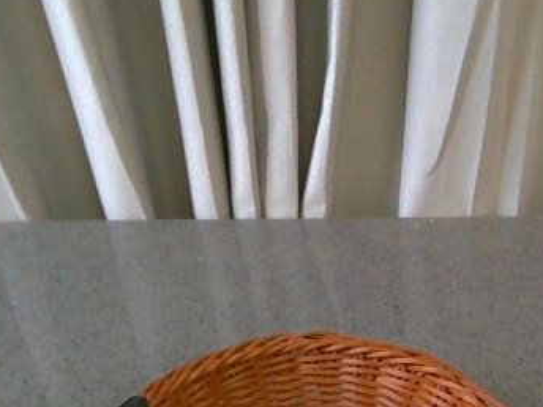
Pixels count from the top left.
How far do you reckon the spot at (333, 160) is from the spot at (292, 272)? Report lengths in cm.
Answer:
11.6cm.
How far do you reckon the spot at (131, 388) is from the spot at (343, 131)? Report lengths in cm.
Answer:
29.6cm.
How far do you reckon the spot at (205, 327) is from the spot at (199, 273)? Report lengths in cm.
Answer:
7.9cm.
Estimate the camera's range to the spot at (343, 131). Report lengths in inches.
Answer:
23.3in.
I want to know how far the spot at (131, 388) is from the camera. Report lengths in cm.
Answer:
44.3cm.
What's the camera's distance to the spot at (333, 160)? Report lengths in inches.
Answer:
23.4in.
